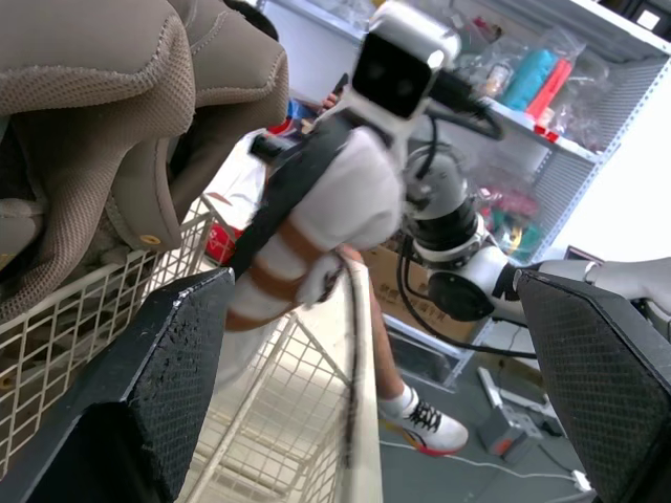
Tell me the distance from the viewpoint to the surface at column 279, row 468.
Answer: 34.0 centimeters
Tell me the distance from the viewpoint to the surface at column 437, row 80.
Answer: 21.2 centimeters
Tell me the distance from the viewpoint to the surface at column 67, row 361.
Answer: 18.6 centimeters
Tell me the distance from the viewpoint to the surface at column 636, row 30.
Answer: 124.8 centimeters
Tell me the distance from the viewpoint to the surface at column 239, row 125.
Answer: 18.4 centimeters
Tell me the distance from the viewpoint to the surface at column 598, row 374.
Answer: 7.1 centimeters
